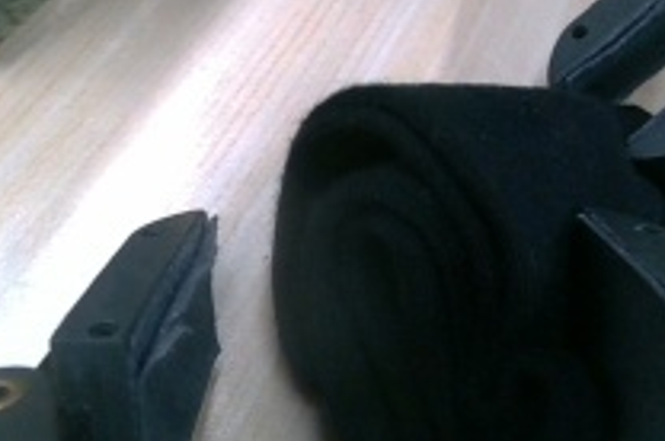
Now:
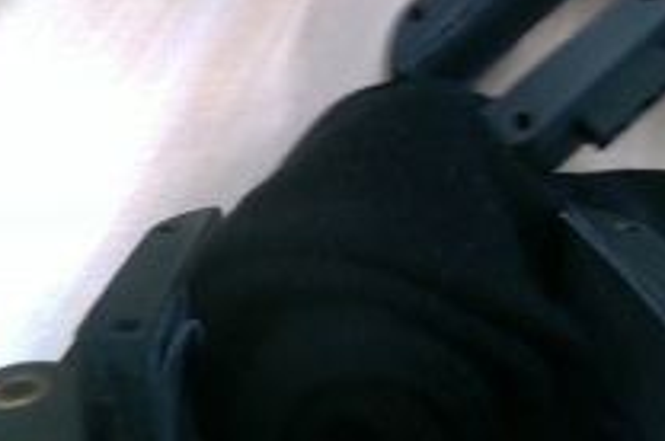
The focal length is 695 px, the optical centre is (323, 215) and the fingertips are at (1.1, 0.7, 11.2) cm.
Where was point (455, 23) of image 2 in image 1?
[616, 42]
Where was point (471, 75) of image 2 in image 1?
[622, 93]
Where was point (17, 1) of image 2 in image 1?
[236, 26]
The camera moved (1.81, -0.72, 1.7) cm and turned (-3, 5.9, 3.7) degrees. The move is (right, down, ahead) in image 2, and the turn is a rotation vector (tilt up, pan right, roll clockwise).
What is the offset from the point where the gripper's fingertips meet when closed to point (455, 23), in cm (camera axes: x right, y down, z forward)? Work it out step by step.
In image 1: (616, 42)
Lens distortion: small
With the camera's turn undone = (616, 42) rotated by (3, -5.9, -3.7) degrees = (526, -6)
Parallax in x = 526 - 455 = 71 px
Pixels from centre = 526 - 323 = 203 px
Depth = (focal length * move right - pixels from centre * move ahead) / parallax = (695 * 1.81 - 203 * 1.7) / 71 = (1257.95 - 345.1) / 71 = 912.85 / 71 = 12.9 cm
Right of the camera = (x - centre x) * depth / focal length = (455 - 323) * 12.9 / 695 = 2.5 cm
Down from the camera = (y - centre y) * depth / focal length = (23 - 215) * 12.9 / 695 = -3.6 cm
Offset = (right, down, depth) - fingertips = (2.5, -3.6, 12.9) - (1.1, 0.7, 11.2) = (1.4, -4.3, 1.7) cm
Between the fingers? no
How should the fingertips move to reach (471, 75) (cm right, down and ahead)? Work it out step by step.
In image 1: (622, 93)
Lens distortion: small
With the camera's turn undone = (622, 93) rotated by (3, -5.9, -3.7) degrees = (534, 44)
Parallax in x = 534 - 471 = 63 px
Pixels from centre = 534 - 323 = 211 px
Depth = (focal length * move right - pixels from centre * move ahead) / parallax = (695 * 1.81 - 211 * 1.7) / 63 = (1257.95 - 358.7) / 63 = 899.25 / 63 = 14.3 cm
Right of the camera = (x - centre x) * depth / focal length = (471 - 323) * 14.3 / 695 = 3.0 cm
Down from the camera = (y - centre y) * depth / focal length = (75 - 215) * 14.3 / 695 = -2.9 cm
Offset = (right, down, depth) - fingertips = (3.0, -2.9, 14.3) - (1.1, 0.7, 11.2) = (1.9, -3.6, 3.1) cm
Between the fingers? no
